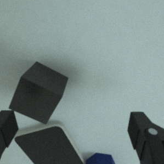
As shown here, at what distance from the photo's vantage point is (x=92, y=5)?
0.390 feet

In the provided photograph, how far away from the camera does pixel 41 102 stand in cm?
12.3

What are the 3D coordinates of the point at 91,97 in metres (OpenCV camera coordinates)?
(0.011, 0.018, 0.162)

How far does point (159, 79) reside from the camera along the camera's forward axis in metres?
0.147

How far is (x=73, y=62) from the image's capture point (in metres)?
0.143

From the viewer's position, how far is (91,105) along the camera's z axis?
0.167 m

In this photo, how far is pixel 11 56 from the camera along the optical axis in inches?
5.68

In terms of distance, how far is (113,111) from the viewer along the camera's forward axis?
0.556 feet

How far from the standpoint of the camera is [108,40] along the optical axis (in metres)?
0.132

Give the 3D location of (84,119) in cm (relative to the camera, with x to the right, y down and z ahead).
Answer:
(0.3, 4.7, 17.7)

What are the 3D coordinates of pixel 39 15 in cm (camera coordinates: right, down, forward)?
(-3.8, -5.8, 12.5)

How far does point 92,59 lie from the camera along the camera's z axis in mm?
141
